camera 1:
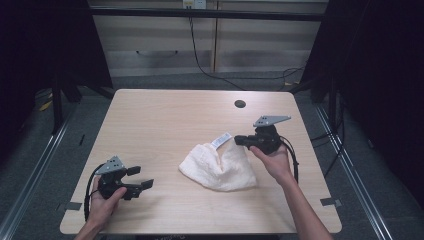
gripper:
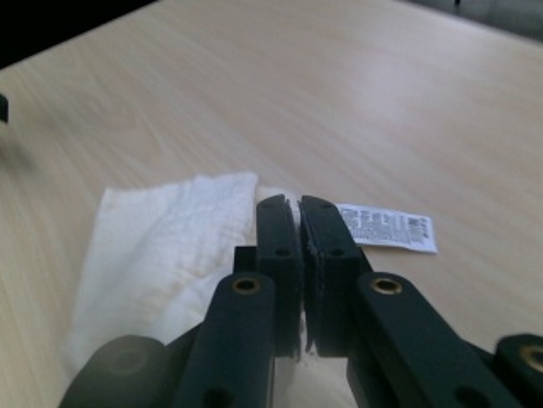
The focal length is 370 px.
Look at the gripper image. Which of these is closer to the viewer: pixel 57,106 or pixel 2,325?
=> Pixel 2,325.
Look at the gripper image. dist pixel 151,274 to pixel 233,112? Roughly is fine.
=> 0.17m.
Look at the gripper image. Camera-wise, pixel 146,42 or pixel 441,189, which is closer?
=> Pixel 441,189.
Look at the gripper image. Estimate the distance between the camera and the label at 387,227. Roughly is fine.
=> 0.25m.
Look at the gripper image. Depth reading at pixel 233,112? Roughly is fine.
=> 0.34m.
